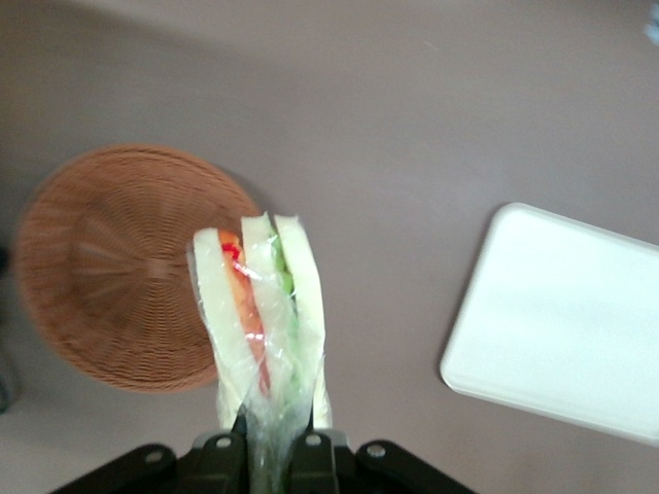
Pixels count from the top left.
- whether the sandwich at (262, 329) is farther from the viewer than the spot at pixel (48, 80)
Answer yes or no.
- No
- If you stretched a string from the sandwich at (262, 329) straight to the spot at pixel (224, 120), how long would it be? Answer in cm. Tell me briefly.
- Close to 40.0 cm.
- Say the depth of the spot at pixel (237, 411). Answer in cm. Answer in a sentence.
- It's 13.0 cm away.
- What's the distance from my viewpoint to the spot at pixel (179, 50)? Answer in cm. Tell me briefly.
- Approximately 46.7 cm.
- Camera distance of the spot at pixel (224, 120)? Answer in cm. Tell me briefly.
- Maybe 48.2 cm.
- distance the spot at pixel (547, 415) and the spot at pixel (477, 348)
Answer in cm. Tell me briefly.
- Best guess: 15.2 cm.
